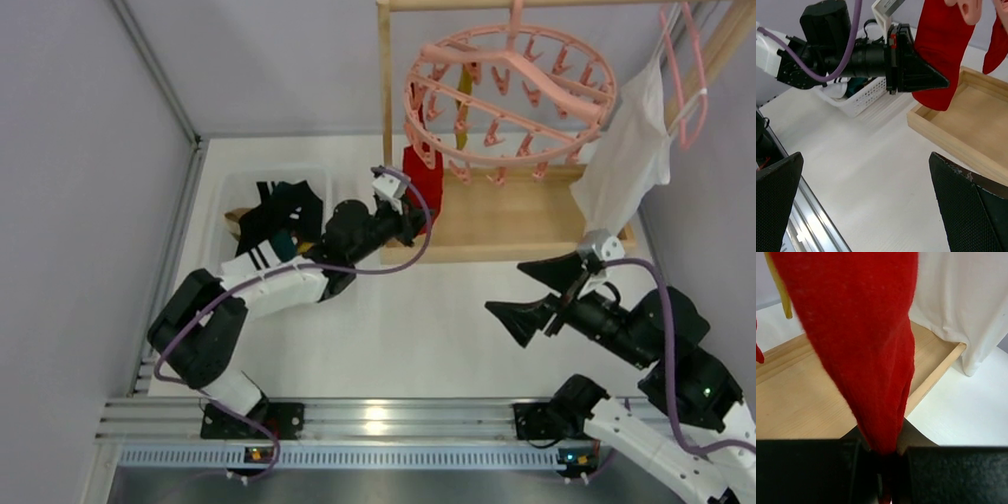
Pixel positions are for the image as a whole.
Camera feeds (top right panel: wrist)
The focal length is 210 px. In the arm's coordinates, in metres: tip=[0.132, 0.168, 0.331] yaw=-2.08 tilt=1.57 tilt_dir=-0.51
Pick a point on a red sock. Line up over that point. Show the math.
Red sock: at (941, 47)
Going straight down, the gripper lands at: (901, 244)
Gap right in the image ≈ 0.105 m
Gap up in the image ≈ 0.212 m
Image right, in the arm's axes = (cos(yaw), sin(yaw)) = (cos(-2.08), sin(-2.08)) = (-0.487, -0.873)
Image up, in the arm's axes = (-sin(yaw), cos(yaw)) = (0.873, -0.487)
Move = gap right × image right + gap up × image up = 0.105 × (-0.487, -0.873) + 0.212 × (0.873, -0.487) = (0.134, -0.195) m
New position = tip + move = (0.132, 0.168) + (0.134, -0.195) = (0.266, -0.027) m
Length of the move = √(0.134² + (-0.195)²) = 0.237 m
Lined up already (within 0.02 m)? 0.237 ≥ 0.02, so no
